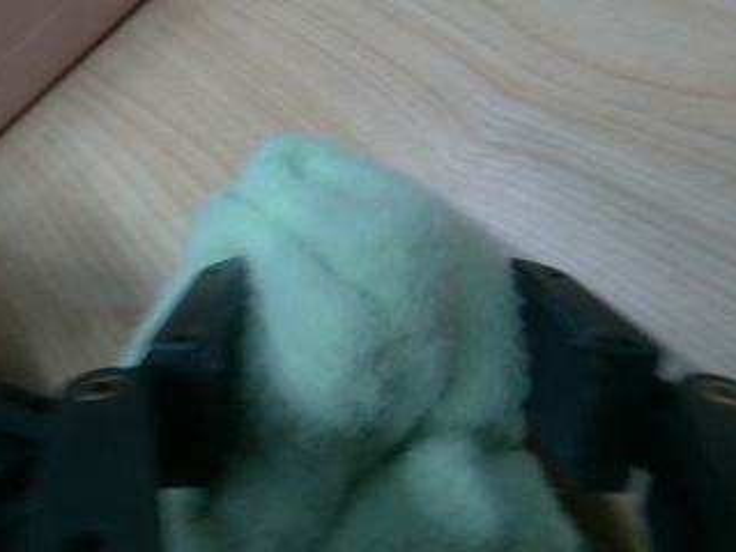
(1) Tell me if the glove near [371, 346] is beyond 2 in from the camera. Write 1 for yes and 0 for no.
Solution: 1
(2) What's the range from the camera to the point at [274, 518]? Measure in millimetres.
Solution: 70 mm.
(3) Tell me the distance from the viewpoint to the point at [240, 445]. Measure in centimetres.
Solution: The depth is 7.3 cm.
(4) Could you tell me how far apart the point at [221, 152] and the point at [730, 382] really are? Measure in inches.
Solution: My estimate is 5.6 in.
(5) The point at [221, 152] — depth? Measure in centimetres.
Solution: Its depth is about 16.0 cm.
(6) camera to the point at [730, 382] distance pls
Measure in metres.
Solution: Its depth is about 0.070 m.
